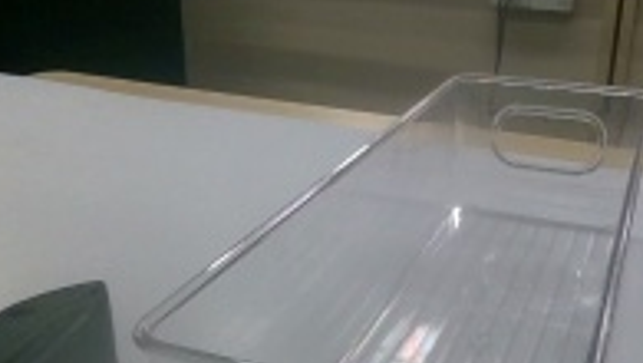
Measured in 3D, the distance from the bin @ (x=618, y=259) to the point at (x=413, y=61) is 151.1 centimetres.
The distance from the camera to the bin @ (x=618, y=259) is 17.7 centimetres.
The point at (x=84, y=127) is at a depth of 55.0 centimetres.
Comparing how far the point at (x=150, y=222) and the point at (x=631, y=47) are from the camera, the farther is the point at (x=631, y=47).
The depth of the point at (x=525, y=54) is 153.8 centimetres.
